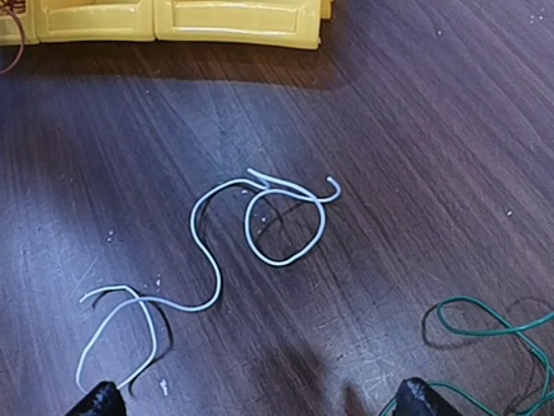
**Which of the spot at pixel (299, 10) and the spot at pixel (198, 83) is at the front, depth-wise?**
The spot at pixel (299, 10)

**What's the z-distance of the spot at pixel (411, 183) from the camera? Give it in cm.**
24.9cm

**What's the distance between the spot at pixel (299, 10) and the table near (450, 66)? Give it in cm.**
11.5cm

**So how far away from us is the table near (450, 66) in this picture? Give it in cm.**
27.9cm

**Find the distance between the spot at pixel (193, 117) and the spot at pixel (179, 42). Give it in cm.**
7.9cm

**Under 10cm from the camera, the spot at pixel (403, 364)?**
No

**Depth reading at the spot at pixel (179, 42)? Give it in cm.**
32.0cm

